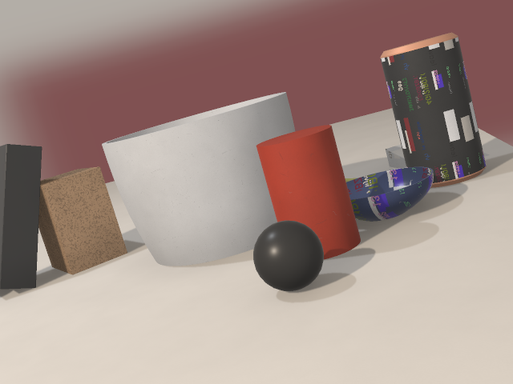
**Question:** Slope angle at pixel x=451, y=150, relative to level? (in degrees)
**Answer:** 90

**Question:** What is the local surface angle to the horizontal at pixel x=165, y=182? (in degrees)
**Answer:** 86

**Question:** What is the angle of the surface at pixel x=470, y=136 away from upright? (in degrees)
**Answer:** 0

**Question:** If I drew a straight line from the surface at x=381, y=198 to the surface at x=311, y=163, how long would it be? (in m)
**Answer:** 0.070

